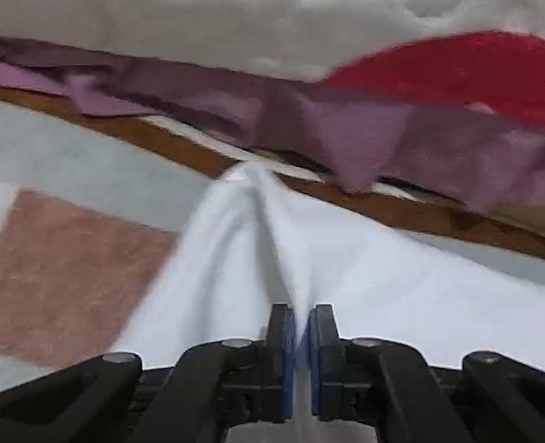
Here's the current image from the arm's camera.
Q: Work out which of point (115, 322) and point (75, 177) is closer to the camera.
A: Comparing point (115, 322) and point (75, 177), the smaller distance from the camera belongs to point (115, 322).
Q: distance from camera to point (111, 192)?
A: In camera coordinates, point (111, 192) has a depth of 7.3 in.
Q: Along the viewing direction, how far away is point (152, 431)?
A: Point (152, 431) has a depth from the camera of 2.9 in.
